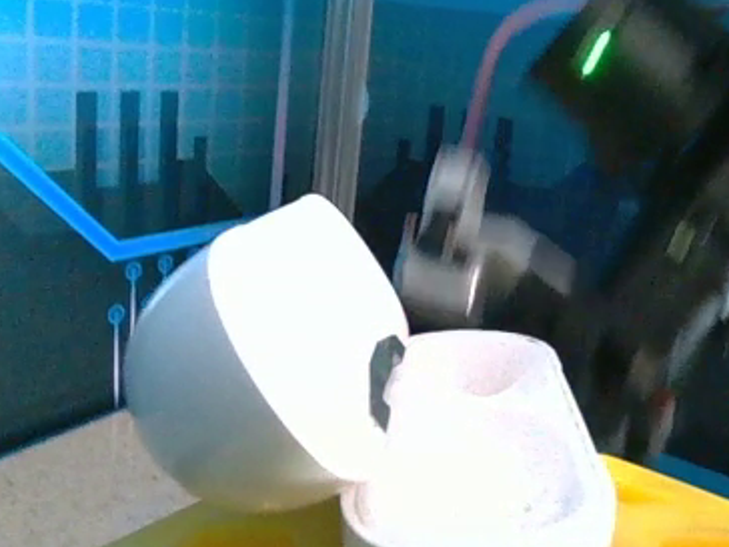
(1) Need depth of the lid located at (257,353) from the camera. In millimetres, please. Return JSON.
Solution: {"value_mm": 54}
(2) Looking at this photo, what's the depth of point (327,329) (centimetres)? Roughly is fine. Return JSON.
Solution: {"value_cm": 7}
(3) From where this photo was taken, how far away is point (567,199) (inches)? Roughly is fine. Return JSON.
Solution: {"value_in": 31}
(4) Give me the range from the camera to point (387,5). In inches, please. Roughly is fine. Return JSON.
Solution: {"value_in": 34}
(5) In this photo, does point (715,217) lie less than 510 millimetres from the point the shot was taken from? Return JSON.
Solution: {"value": true}
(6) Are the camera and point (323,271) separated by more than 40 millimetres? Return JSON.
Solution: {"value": true}
